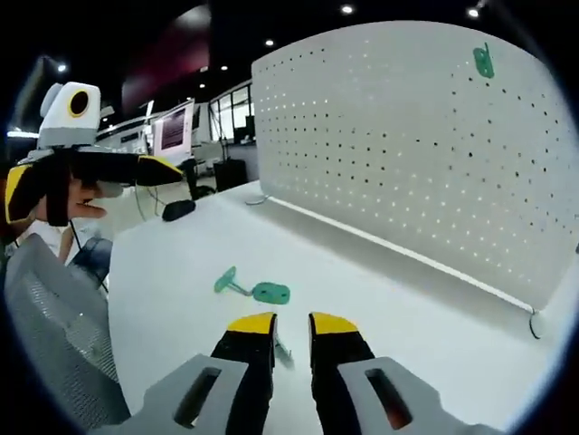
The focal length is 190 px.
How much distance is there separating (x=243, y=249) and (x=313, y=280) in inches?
5.20

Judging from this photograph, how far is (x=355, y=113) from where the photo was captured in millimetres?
248

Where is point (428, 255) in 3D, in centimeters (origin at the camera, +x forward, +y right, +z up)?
(24.3, 21.3, -4.8)

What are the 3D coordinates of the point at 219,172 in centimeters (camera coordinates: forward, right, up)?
(246.5, -101.6, 71.9)

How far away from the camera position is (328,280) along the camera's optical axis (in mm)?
242

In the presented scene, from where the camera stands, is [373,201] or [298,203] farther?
[298,203]

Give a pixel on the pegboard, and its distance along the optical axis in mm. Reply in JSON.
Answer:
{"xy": [425, 136], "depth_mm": 187}

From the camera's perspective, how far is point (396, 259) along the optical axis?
10.42 inches

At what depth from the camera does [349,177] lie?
1.002 ft

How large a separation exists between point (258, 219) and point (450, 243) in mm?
362

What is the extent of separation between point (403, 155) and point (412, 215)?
0.293ft

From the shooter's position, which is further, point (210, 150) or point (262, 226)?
point (210, 150)

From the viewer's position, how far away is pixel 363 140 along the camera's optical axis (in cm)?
25.9

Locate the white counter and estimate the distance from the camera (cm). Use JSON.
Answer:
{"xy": [379, 299], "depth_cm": 20.5}

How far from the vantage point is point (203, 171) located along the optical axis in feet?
13.436

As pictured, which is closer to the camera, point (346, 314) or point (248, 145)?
point (346, 314)

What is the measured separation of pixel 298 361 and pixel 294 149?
358 millimetres

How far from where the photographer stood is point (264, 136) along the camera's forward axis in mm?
419

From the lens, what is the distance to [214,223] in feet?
1.309
